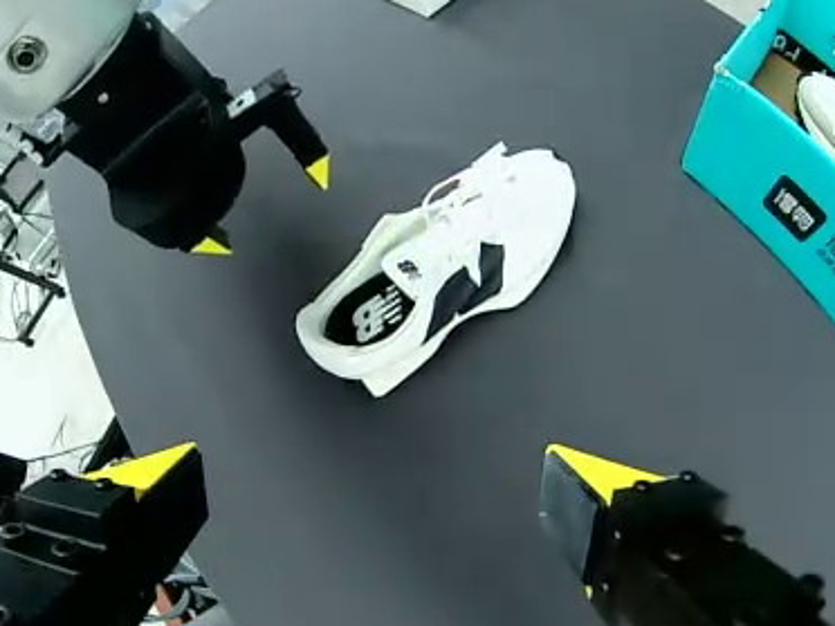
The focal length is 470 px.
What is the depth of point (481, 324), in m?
0.432
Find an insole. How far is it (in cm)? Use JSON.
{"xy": [373, 313], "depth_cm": 42.3}
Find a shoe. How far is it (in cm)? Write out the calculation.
Pixel: (463, 256)
Edge pixels: (406, 212), (475, 315)
Size in the image = √((475 − 406)² + (315 − 212)²) = 124 px
Real size ≈ 10.8 cm
Depth = focal length × real size ÷ size in the image = 470 × 10.8 ÷ 124 = 40.9 cm
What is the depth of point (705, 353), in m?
0.352
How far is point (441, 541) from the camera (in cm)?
37.7
